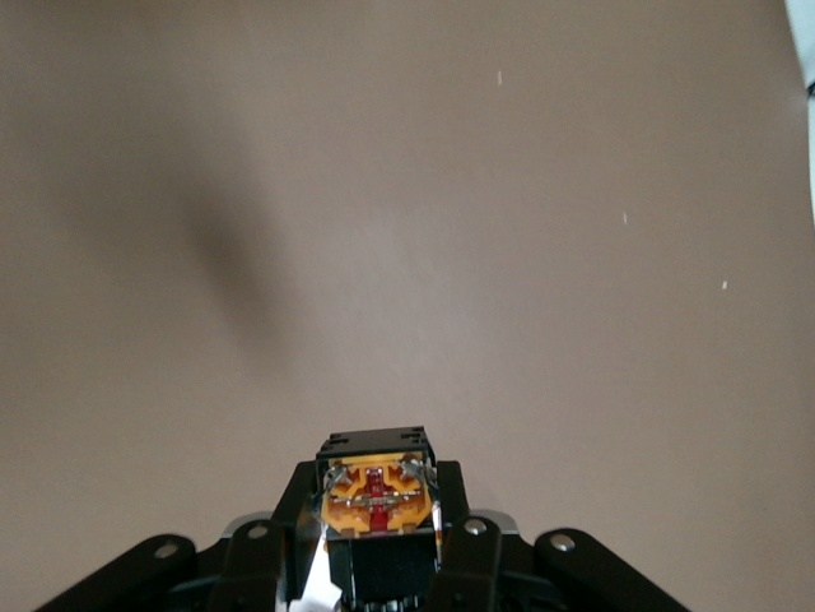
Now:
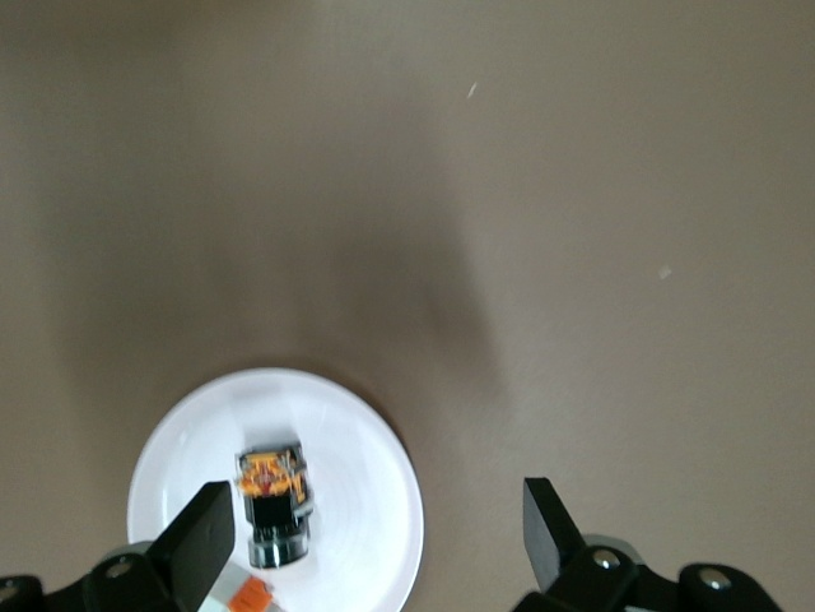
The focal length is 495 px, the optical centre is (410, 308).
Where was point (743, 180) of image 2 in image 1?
[673, 157]
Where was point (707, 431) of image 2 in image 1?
[647, 325]
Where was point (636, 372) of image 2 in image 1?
[607, 290]
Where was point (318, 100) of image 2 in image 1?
[380, 84]
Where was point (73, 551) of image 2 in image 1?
[199, 470]
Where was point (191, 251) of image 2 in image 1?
[279, 215]
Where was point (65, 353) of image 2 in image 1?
[169, 310]
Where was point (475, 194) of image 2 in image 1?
[504, 166]
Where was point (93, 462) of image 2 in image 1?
[208, 398]
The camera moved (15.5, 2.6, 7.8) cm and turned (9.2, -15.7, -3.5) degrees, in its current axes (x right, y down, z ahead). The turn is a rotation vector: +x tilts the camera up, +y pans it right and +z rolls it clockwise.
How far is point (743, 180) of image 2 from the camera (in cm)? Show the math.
Same point in image 1: (673, 157)
Lens distortion: small
Corrected for the turn = (673, 157) rotated by (-9.2, 15.7, 3.5) degrees = (876, 241)
Parallax in x = 876 - 743 = 133 px
Pixels from centre = 876 - 410 = 466 px
Depth = (focal length × move right - pixels from centre × move ahead) / parallax = (495 × 15.5 - 466 × 7.8) / 133 = (7672.5 - 3634.8) / 133 = 4037.7 / 133 = 30.4 cm
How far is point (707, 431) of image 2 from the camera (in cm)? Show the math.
Same point in image 1: (647, 325)
Lens distortion: small
Corrected for the turn = (647, 325) rotated by (-9.2, 15.7, 3.5) degrees = (849, 441)
Parallax in x = 849 - 707 = 142 px
Pixels from centre = 849 - 410 = 439 px
Depth = (focal length × move right - pixels from centre × move ahead) / parallax = (495 × 15.5 - 439 × 7.8) / 142 = (7672.5 - 3424.2) / 142 = 4248.3 / 142 = 29.9 cm
